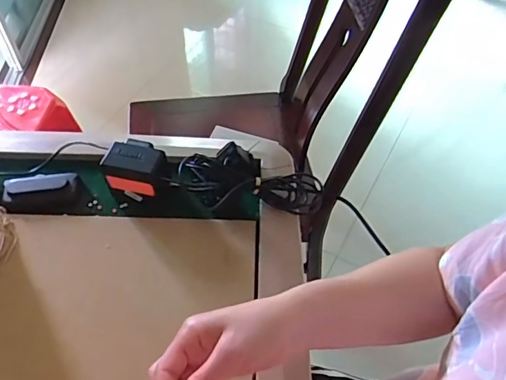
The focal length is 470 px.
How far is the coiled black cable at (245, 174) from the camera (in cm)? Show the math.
Edges: (174, 182), (322, 184)
Physical size ≈ 19.9 cm
Apparent size = √((322 - 174)² + (184 - 182)²) = 148 px
Depth = focal length · physical size / apparent size = 470 · 19.9 / 148 = 63.2 cm
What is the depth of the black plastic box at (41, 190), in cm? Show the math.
Edges: (2, 196), (81, 192)
Physical size ≈ 11.0 cm
Apparent size = √((81 - 2)² + (196 - 192)²) = 79 px
Depth = focal length · physical size / apparent size = 470 · 11.0 / 79 = 65.4 cm
